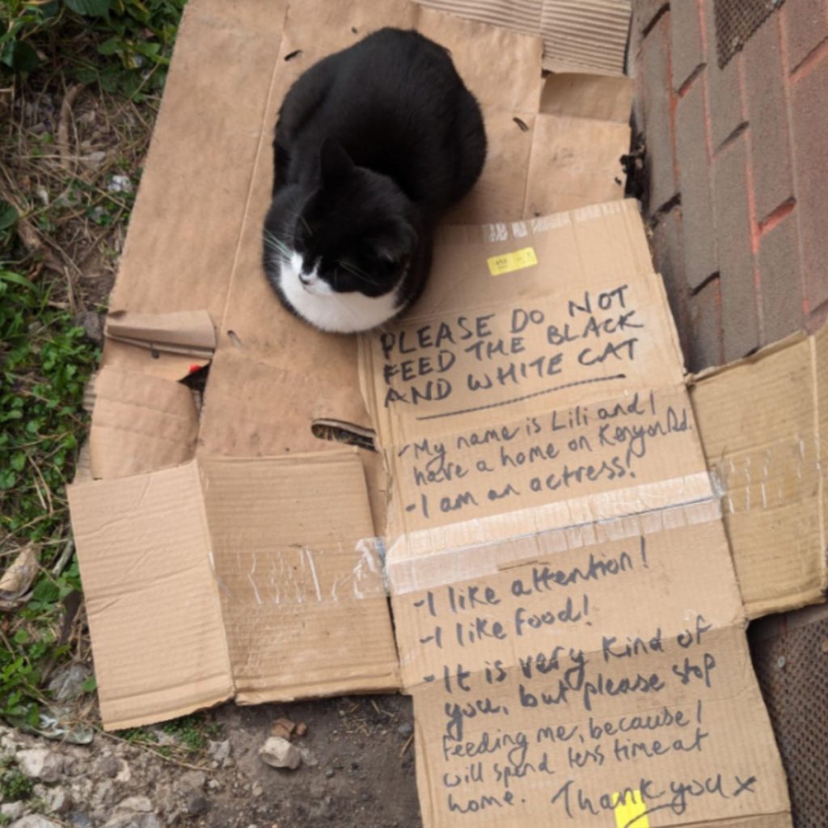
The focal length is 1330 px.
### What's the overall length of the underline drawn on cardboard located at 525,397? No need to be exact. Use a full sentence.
From one end to the other, the underline drawn on cardboard located at 525,397 is roughly 0.2 m.

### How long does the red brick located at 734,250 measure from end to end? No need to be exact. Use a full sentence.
The real-world length of the red brick located at 734,250 comes to approximately 0.2 m.

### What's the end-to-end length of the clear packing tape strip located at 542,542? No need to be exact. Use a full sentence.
The longest side of the clear packing tape strip located at 542,542 is approximately 0.4 m.

